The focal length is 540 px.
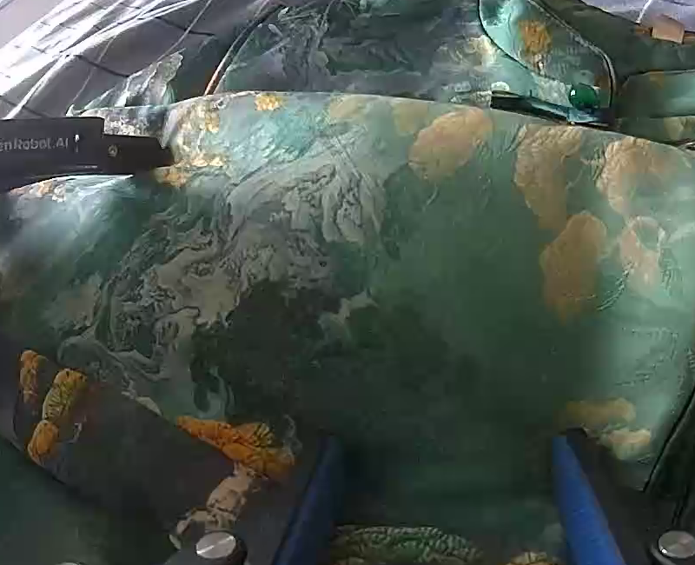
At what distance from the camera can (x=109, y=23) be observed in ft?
1.74

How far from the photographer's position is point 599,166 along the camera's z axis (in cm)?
12.3

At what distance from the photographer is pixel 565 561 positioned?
3.51 inches

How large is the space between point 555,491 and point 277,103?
154 millimetres

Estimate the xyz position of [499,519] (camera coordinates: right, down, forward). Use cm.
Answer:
(3.1, 5.0, 10.2)

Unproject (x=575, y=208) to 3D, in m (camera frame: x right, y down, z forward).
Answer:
(0.056, -0.019, 0.123)

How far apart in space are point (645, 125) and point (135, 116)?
8.62 inches

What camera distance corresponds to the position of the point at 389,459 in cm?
11.8

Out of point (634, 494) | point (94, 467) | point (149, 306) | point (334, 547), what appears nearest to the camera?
point (634, 494)

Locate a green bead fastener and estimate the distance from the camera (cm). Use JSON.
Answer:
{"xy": [582, 97], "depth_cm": 16.7}

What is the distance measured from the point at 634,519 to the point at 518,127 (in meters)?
0.10

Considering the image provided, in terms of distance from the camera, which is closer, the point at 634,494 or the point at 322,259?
the point at 634,494

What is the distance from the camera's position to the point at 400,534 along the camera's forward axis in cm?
10.7

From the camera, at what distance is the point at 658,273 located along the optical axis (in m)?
0.11

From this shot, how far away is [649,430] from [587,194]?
0.197 feet

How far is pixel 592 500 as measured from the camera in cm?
8.1

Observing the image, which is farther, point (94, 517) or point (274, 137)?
point (274, 137)

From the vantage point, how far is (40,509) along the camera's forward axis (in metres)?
0.13
